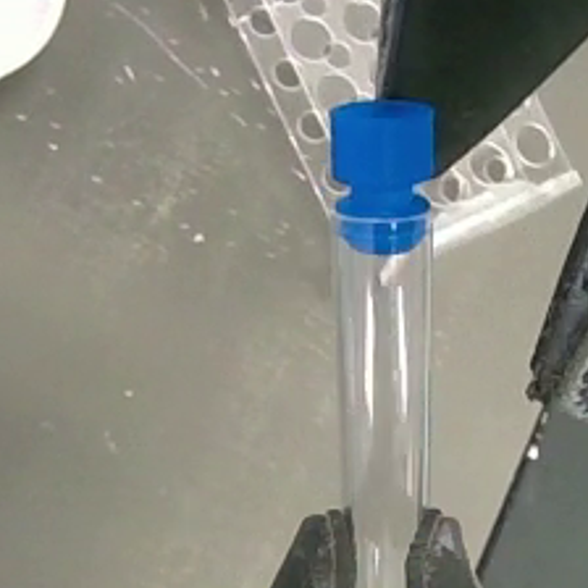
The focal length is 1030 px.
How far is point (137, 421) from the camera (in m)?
0.319
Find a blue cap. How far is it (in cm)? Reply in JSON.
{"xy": [381, 137], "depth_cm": 12.4}
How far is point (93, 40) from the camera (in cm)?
32.5
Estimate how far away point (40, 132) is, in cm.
31.7
